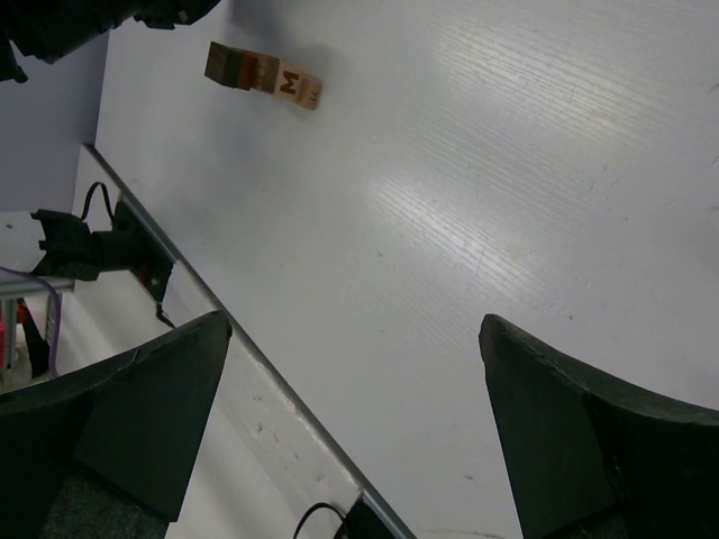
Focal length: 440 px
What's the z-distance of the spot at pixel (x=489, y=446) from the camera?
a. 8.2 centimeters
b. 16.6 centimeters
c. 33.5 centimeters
c
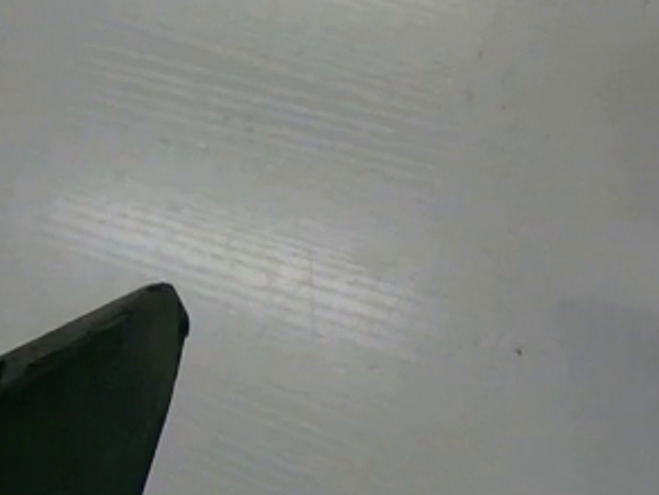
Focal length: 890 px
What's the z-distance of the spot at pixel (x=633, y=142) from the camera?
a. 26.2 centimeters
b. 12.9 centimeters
a
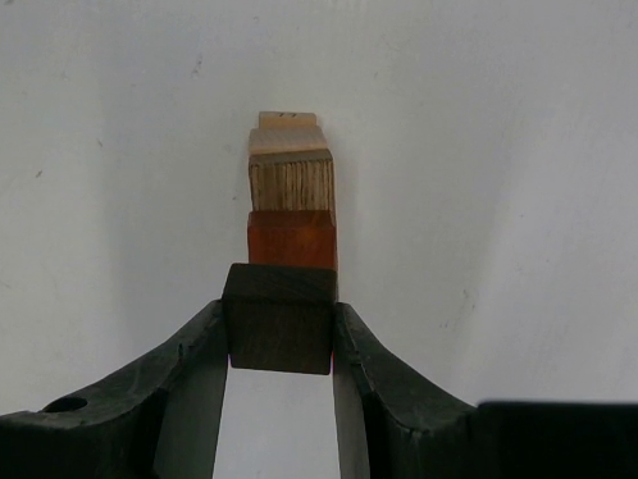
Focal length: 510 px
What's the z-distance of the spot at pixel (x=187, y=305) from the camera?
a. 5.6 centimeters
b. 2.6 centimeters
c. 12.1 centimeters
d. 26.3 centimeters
d
